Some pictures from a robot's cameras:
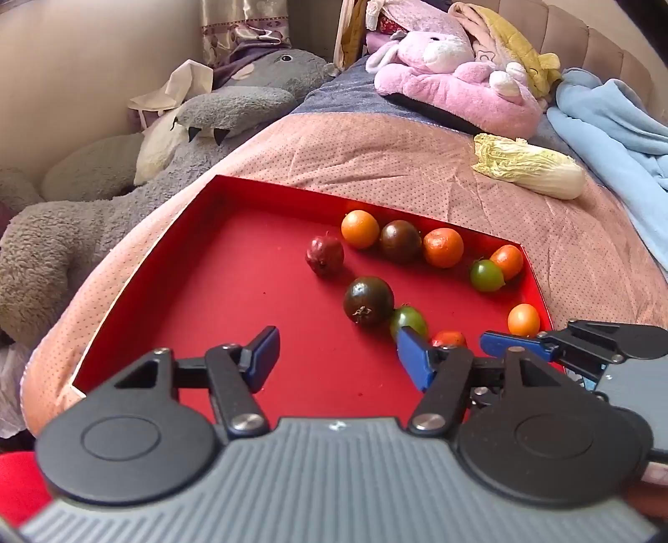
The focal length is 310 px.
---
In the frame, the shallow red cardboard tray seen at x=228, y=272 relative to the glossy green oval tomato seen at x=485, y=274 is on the left.
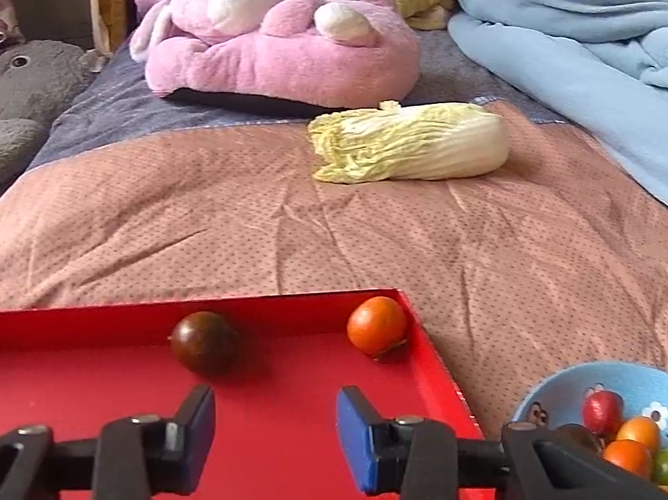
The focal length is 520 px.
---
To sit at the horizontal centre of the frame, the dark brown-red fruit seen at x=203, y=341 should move right.
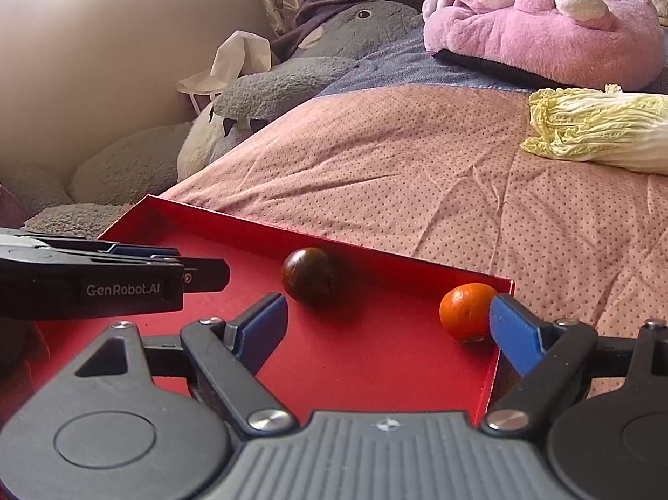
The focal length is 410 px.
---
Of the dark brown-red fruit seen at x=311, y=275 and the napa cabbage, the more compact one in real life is the dark brown-red fruit.
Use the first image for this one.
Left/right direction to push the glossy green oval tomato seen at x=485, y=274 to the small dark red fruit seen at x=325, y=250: left.
